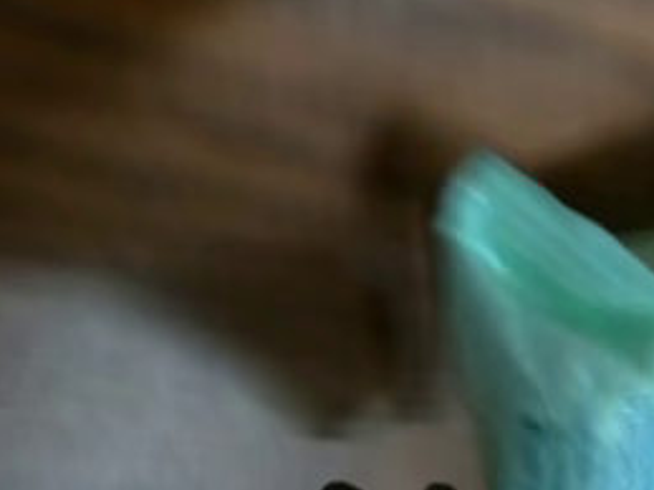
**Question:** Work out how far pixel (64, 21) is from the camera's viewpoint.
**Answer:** It's roughly 73 mm from the lens.

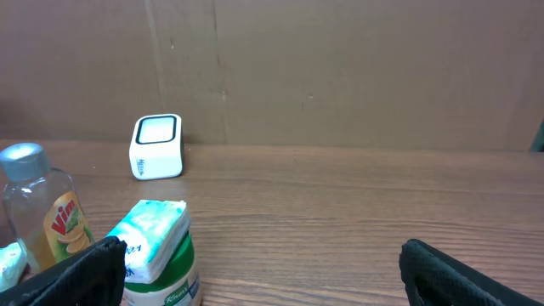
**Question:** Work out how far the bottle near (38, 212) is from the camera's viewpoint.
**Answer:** It's roughly 250 mm from the lens.

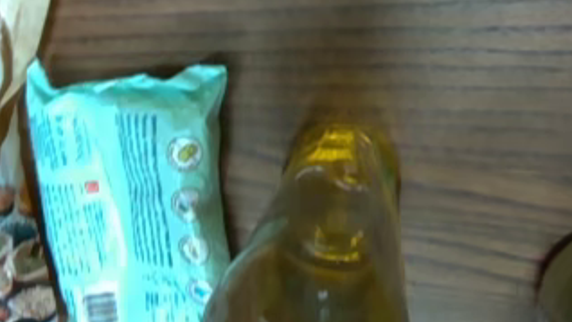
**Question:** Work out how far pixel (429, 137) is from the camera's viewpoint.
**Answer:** It's roughly 224 mm from the lens.

